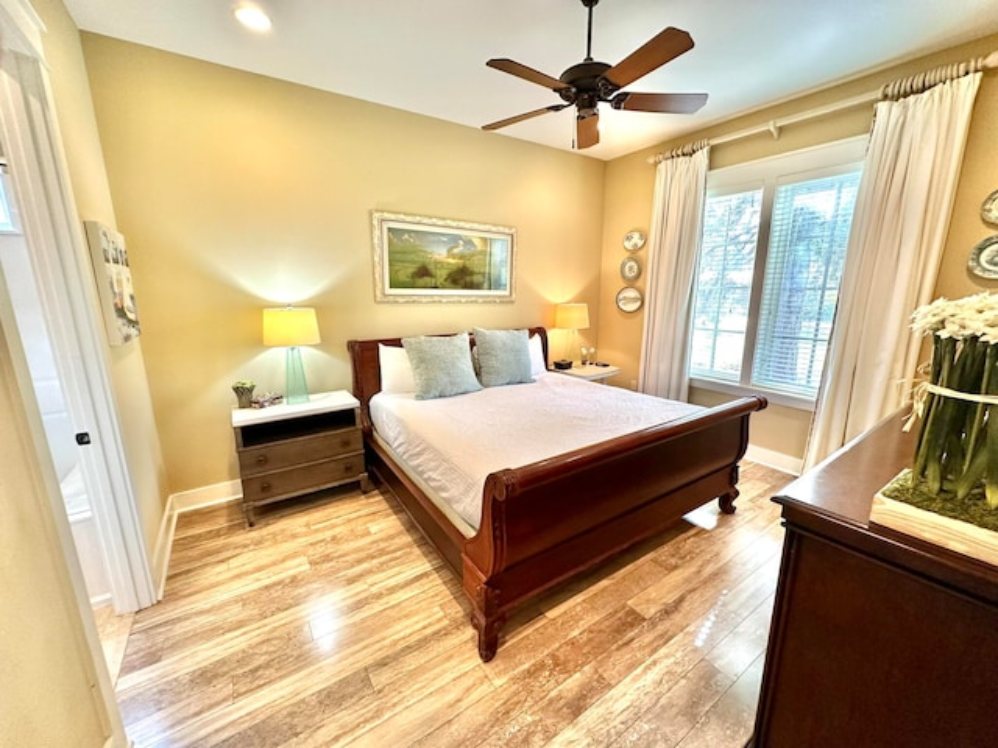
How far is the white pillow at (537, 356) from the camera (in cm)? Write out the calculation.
Endpoints: (533, 335), (539, 376)
Physical size ~ 39.2 cm
Size in pixels = sqrt((539 - 533)**2 + (376 - 335)**2) = 41 px
Focal length ~ 400 px
Distance from the camera = focal length * physical size / size in pixels = 400 * 39.2 / 41 = 382.4 cm
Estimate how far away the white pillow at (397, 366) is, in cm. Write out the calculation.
Endpoints: (397, 346), (397, 394)
Physical size ~ 37.1 cm
Size in pixels = 394 - 346 = 48 px
Distance from the camera = focal length * physical size / size in pixels = 400 * 37.1 / 48 = 309.2 cm
